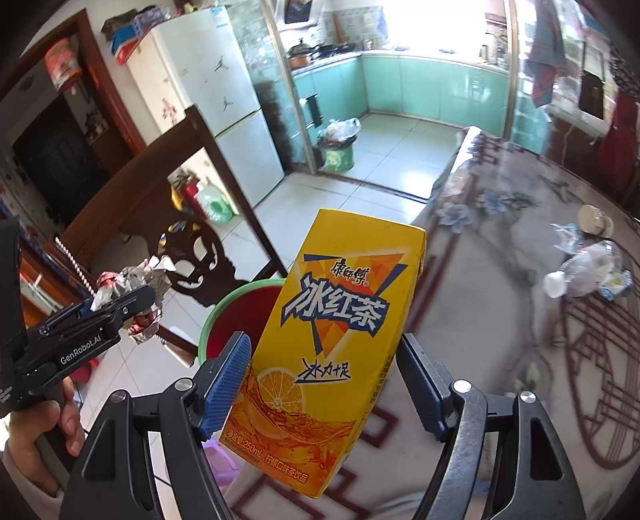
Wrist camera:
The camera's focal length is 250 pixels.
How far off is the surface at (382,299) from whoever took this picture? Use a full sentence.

The photo places the surface at (382,299) at a depth of 9.7 cm.

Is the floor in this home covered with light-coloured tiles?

Yes, it is

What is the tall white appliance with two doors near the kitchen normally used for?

Keeping food cold

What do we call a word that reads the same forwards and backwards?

A palindrome

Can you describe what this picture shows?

A black gripper is near a yellow drink carton beside a table with a patterned cover, with a wooden chair, a white fridge and a kitchen with green cabinets in the background.

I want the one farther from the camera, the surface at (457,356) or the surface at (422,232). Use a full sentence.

Given the surface at (457,356) and the surface at (422,232), the farther one from the lens is the surface at (457,356).

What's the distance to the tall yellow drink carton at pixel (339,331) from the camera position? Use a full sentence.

The camera sees the tall yellow drink carton at pixel (339,331) at a depth of 9.7 cm.

